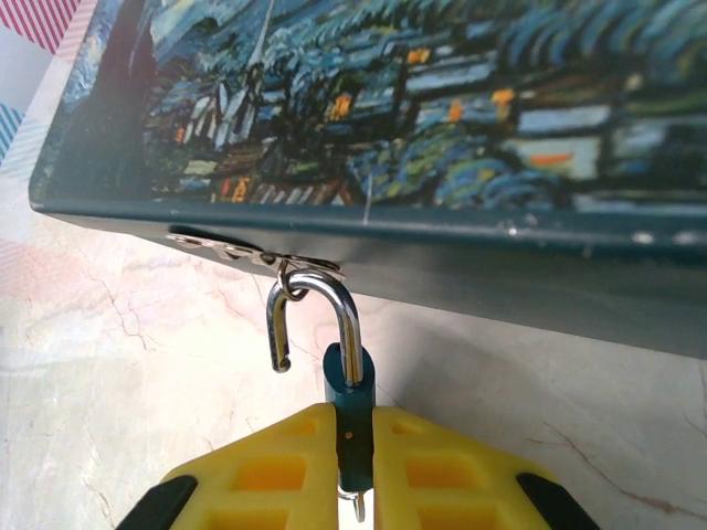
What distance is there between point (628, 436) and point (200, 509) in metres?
0.08

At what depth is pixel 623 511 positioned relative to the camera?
0.08 meters

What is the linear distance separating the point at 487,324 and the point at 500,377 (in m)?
0.01

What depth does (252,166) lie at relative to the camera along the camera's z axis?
56 mm

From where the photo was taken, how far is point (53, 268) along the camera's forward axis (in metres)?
0.31

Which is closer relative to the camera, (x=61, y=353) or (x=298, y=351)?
(x=298, y=351)

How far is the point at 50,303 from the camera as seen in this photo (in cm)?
29.3

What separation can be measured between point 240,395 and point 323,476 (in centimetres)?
9.9

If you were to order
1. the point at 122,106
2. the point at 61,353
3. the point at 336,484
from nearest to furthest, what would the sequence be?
the point at 336,484 → the point at 122,106 → the point at 61,353

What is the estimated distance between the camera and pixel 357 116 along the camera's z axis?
47 mm

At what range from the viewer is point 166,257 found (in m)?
0.21

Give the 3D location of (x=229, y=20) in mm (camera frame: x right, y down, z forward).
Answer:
(-20, -40, 71)

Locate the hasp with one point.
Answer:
(260, 256)

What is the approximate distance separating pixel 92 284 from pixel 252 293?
0.492 feet

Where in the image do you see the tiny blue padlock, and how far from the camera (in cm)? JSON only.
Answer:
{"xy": [351, 411], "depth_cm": 8.8}

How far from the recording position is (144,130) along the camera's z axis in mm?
80

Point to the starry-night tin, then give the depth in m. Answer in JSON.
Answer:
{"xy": [420, 99], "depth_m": 0.042}

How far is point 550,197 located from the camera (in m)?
0.03

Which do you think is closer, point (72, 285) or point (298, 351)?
point (298, 351)

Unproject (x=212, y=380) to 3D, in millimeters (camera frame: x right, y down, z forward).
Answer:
(-52, 44, 167)
